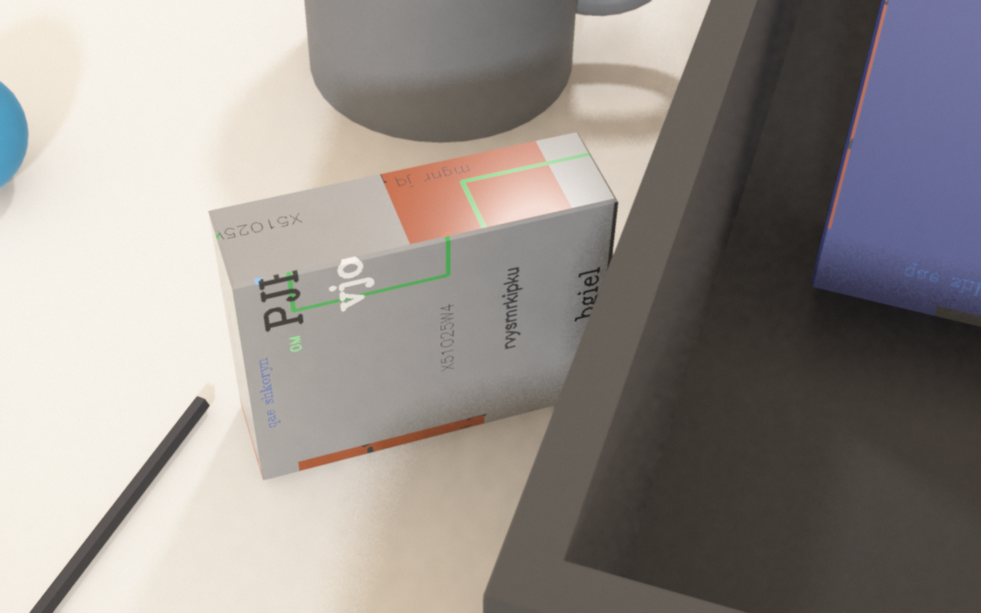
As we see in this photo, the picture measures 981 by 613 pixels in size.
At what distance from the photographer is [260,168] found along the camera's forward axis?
46.3 centimetres

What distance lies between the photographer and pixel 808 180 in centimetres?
45.9

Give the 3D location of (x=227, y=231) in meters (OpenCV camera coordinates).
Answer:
(-0.060, -0.017, 0.340)

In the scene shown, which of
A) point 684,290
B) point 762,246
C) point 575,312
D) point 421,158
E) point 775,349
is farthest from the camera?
point 421,158

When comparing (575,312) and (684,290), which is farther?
(575,312)

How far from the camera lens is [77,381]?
15.88 inches

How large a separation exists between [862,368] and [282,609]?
0.558 feet

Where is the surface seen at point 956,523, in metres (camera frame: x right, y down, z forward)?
(0.117, 0.055, 0.373)

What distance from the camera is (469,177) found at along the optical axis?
13.93 inches

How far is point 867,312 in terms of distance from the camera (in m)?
0.422

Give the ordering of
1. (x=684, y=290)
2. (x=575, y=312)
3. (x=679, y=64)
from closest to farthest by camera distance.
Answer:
(x=684, y=290)
(x=575, y=312)
(x=679, y=64)

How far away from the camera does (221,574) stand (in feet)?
1.191

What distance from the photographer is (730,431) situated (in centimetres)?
39.2

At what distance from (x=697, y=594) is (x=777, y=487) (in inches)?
1.57

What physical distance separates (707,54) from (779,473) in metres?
0.123

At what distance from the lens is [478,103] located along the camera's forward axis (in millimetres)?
463

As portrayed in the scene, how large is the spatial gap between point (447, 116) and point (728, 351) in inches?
4.73

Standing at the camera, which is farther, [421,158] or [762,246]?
[421,158]

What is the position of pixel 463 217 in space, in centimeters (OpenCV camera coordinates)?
(-0.6, -2.1, 34.5)

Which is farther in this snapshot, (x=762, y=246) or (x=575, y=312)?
(x=762, y=246)

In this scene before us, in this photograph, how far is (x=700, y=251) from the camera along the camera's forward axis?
34.5 cm

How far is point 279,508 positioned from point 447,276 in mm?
78

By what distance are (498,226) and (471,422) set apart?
0.070 meters
